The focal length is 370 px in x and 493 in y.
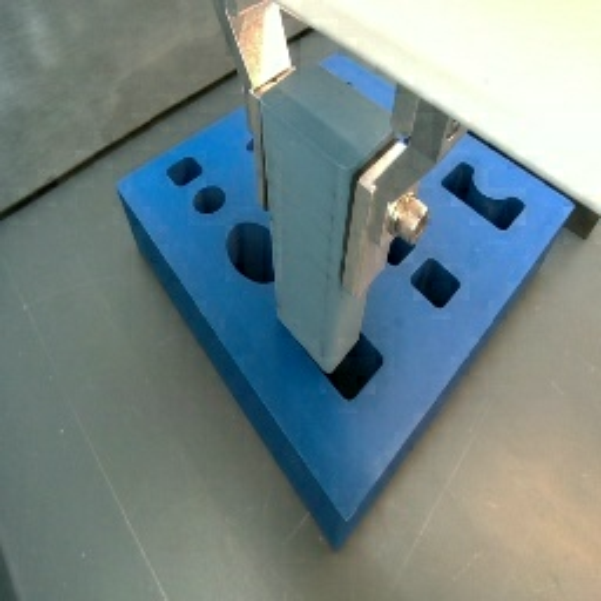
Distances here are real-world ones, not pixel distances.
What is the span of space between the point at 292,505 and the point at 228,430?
0.170 feet

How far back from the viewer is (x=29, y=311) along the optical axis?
0.893 ft

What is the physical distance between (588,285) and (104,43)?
0.457m

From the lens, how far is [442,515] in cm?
20.2

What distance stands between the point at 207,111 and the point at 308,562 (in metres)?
0.348

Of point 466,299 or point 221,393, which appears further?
point 221,393

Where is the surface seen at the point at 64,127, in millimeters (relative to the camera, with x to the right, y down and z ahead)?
(-215, -124, 342)

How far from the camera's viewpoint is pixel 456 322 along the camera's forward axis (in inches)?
7.99

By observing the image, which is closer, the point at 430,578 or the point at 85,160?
the point at 430,578

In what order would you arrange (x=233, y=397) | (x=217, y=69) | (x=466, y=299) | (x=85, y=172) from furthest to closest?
1. (x=217, y=69)
2. (x=85, y=172)
3. (x=233, y=397)
4. (x=466, y=299)

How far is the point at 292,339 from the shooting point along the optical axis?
0.653 feet

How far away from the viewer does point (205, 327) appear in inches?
8.54

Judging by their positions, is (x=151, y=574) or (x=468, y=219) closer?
(x=151, y=574)

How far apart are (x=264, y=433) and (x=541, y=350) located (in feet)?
0.643

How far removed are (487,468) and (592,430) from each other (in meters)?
0.073

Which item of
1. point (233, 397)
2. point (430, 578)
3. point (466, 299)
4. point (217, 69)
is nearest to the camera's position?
point (430, 578)

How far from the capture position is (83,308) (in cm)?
27.3

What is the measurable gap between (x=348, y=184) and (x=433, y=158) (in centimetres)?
2.6

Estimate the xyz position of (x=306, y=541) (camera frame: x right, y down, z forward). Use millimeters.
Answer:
(7, 96, 197)

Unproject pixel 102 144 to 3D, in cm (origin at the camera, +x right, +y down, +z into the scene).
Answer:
(-18.8, -11.7, 35.9)

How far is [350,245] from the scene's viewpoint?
0.131 metres

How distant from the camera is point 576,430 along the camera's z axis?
0.225m

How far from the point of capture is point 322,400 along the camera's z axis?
7.16 inches
